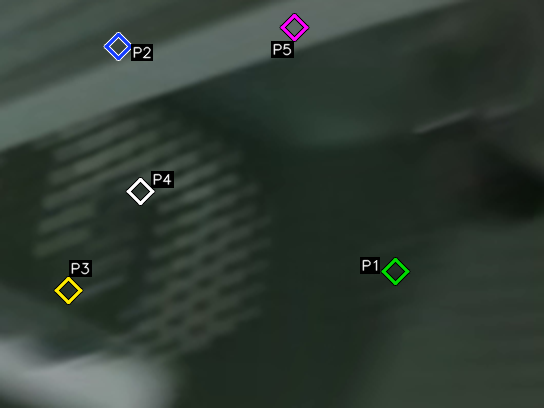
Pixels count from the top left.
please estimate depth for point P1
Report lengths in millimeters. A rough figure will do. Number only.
483
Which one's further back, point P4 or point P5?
point P4
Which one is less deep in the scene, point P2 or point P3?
point P2
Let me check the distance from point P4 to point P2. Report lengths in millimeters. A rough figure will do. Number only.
273
